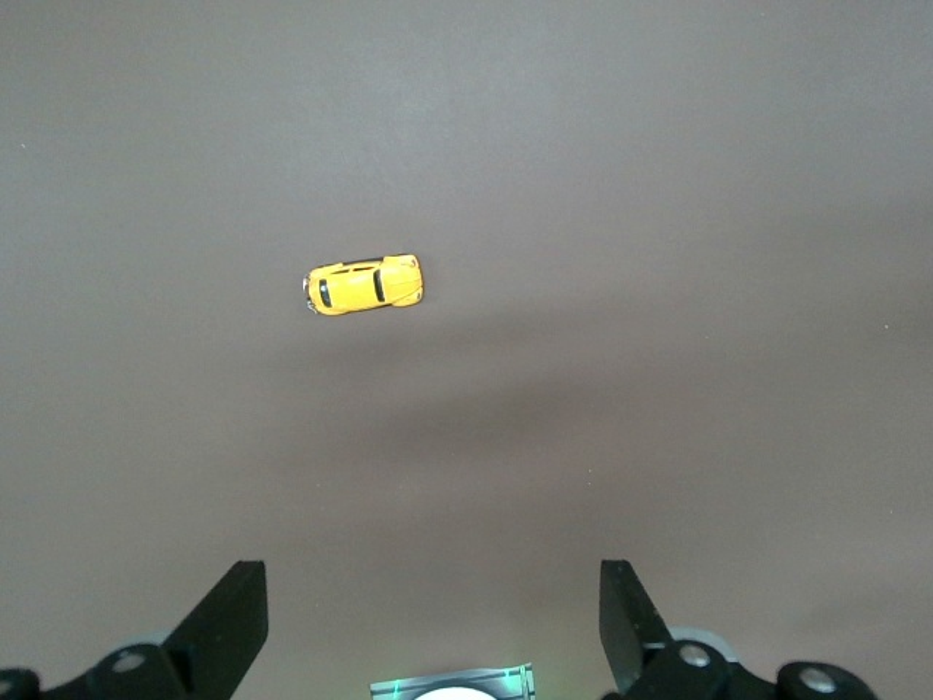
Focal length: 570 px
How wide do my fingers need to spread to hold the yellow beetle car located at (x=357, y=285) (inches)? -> It measures about 1.8 in.
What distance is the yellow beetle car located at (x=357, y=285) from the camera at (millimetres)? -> 513 mm or so.
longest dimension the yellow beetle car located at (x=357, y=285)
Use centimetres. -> It's about 10.9 cm long.
